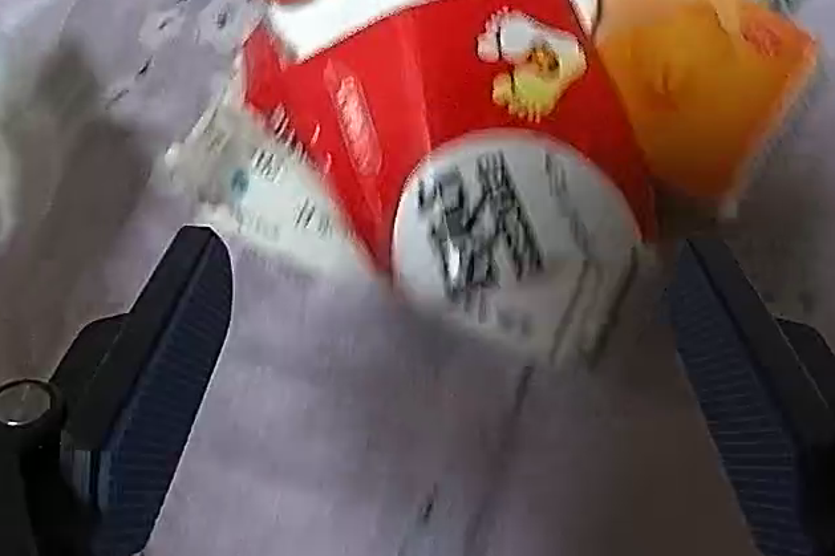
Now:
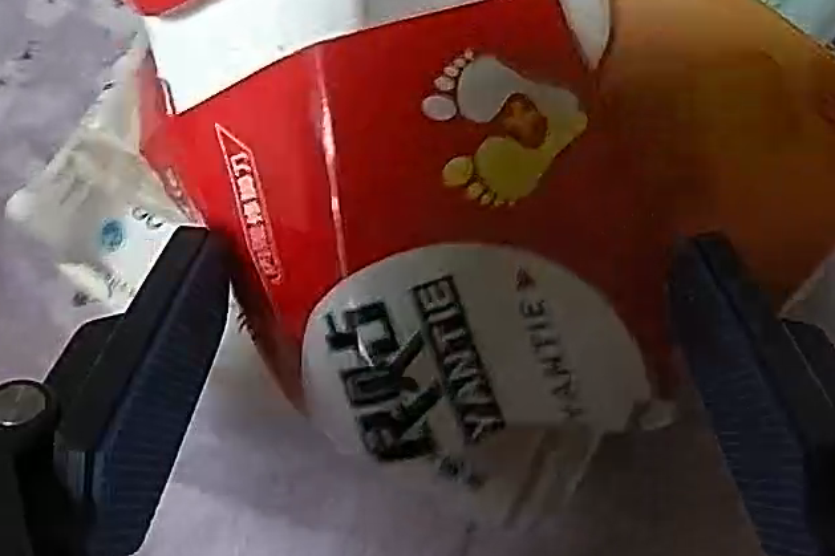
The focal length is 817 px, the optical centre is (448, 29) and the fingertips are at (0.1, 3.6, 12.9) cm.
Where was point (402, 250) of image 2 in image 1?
[467, 143]
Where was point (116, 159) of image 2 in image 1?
[244, 120]
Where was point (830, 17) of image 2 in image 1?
out of view
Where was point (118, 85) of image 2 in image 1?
[242, 68]
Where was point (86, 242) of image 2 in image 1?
[222, 185]
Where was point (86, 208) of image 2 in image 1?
[224, 158]
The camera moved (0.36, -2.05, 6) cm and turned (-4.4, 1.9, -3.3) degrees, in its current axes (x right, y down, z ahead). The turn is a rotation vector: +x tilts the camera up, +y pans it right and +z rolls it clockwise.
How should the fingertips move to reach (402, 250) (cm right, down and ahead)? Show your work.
In image 1: (467, 143)
Lens distortion: small
With the camera's turn undone = (467, 143) rotated by (4.4, -1.9, 3.3) degrees = (435, 80)
Parallax in y = 80 - 250 = -170 px
Pixels from centre = 80 - 29 = 51 px
Depth = (focal length * move down - pixels from centre * move ahead) / parallax = (817 * (-2.05) - 51 * 6) / (-170) = (-1674.85 - 306) / (-170) = -1980.85 / (-170) = 11.7 cm
Right of the camera = (x - centre x) * depth / focal length = (402 - 448) * 11.7 / 817 = -0.7 cm
Down from the camera = (y - centre y) * depth / focal length = (250 - 29) * 11.7 / 817 = 3.2 cm
Offset = (right, down, depth) - fingertips = (-0.7, 3.2, 11.7) - (0.1, 3.6, 12.9) = (-0.8, -0.4, -1.2) cm
Between the fingers? yes
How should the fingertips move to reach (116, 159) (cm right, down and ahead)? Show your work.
In image 1: (244, 120)
Lens distortion: noticeable, but triangulation still works here
With the camera's turn undone = (244, 120) rotated by (4.4, -1.9, 3.3) degrees = (213, 45)
Parallax in y = 45 - 159 = -114 px
Pixels from centre = 45 - 29 = 16 px
Depth = (focal length * move down - pixels from centre * move ahead) / parallax = (817 * (-2.05) - 16 * 6) / (-114) = (-1674.85 - 96) / (-114) = -1770.85 / (-114) = 15.5 cm
Right of the camera ~ -6.8 cm
Down from the camera ~ 2.6 cm
Offset = (right, down, depth) - fingertips = (-6.8, 2.6, 15.5) - (0.1, 3.6, 12.9) = (-6.9, -1.0, 2.6) cm
Between the fingers? no
